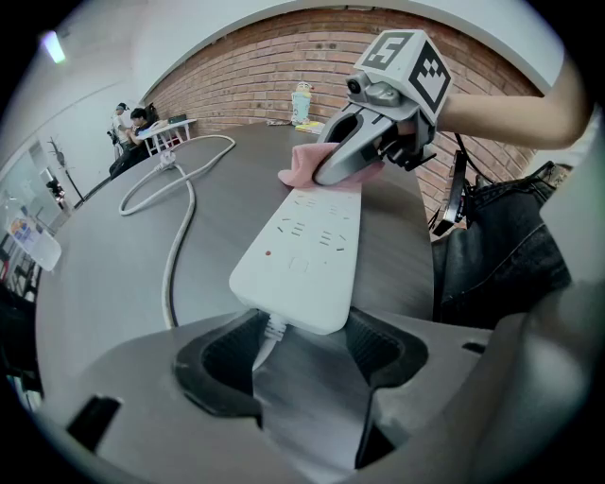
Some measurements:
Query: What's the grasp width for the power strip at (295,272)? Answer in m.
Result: About 0.086 meters, judging by the image.
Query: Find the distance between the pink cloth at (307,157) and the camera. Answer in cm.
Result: Around 13.8 centimeters.
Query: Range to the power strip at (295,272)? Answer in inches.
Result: 3.9 inches from the camera.
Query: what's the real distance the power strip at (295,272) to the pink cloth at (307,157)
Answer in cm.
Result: Looks like 11.7 centimeters.
